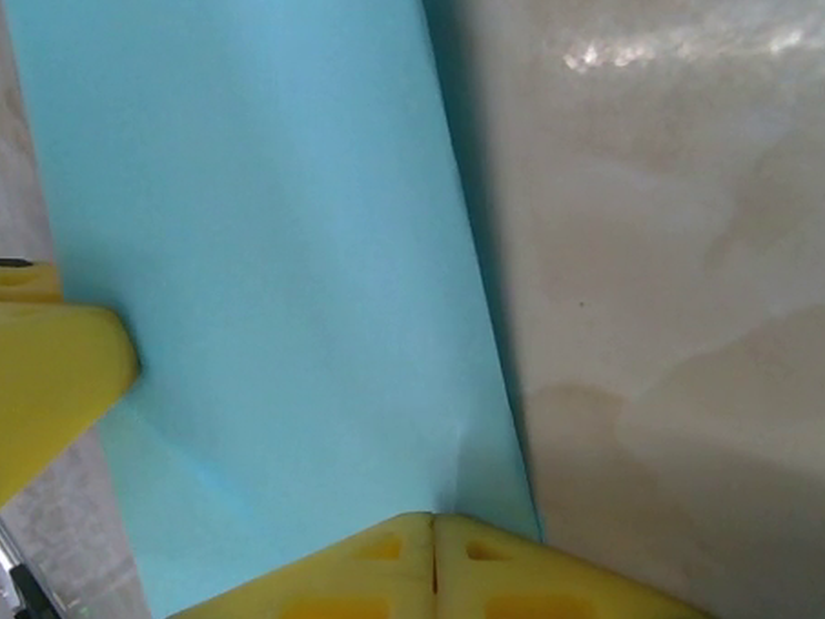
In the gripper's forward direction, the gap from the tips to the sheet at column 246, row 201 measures 0.023 m.
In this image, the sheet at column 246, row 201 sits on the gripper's left.
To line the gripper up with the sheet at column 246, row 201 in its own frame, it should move 0.025 m left and 0.040 m up.
